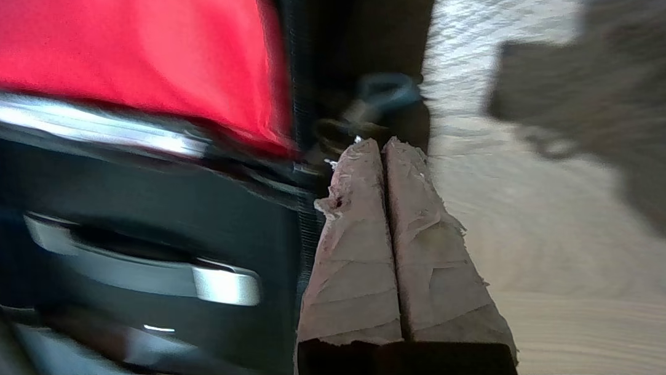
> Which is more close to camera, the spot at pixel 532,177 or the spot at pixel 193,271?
The spot at pixel 193,271
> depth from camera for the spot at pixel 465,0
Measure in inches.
11.0 inches
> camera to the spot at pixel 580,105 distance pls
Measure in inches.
10.9 inches
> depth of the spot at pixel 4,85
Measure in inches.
10.8 inches
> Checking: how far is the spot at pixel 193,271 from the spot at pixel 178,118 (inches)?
4.0 inches
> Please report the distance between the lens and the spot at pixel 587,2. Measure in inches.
9.9 inches
